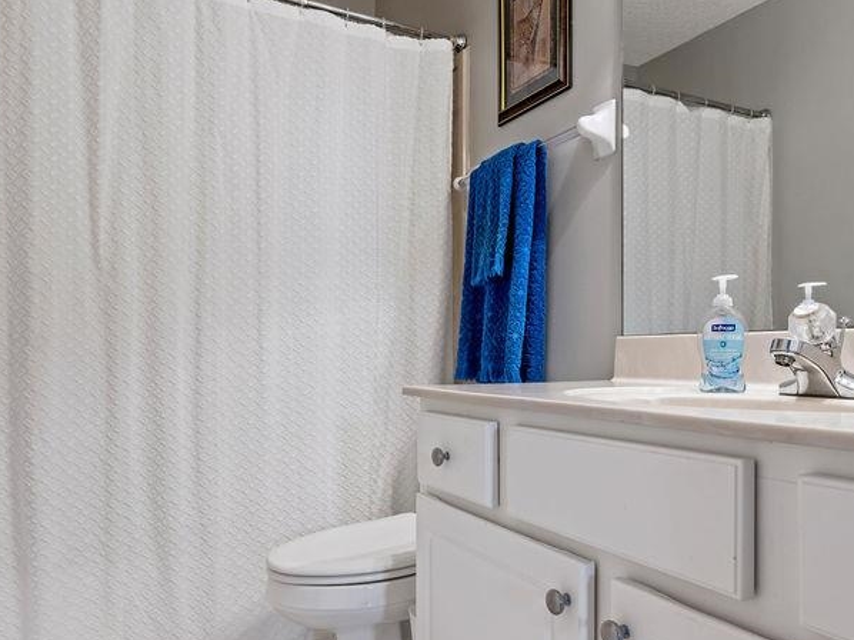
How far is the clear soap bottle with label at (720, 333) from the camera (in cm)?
115.2
